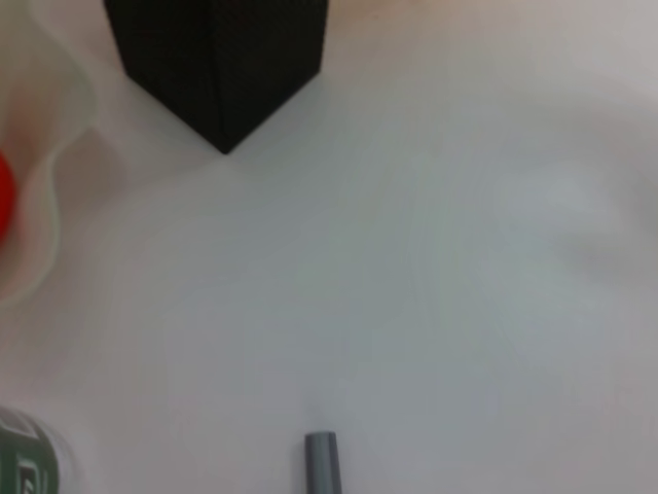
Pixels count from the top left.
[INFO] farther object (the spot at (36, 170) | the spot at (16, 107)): spot at (16, 107)
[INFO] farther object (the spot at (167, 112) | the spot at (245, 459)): spot at (167, 112)
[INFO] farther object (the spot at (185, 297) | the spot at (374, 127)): spot at (374, 127)
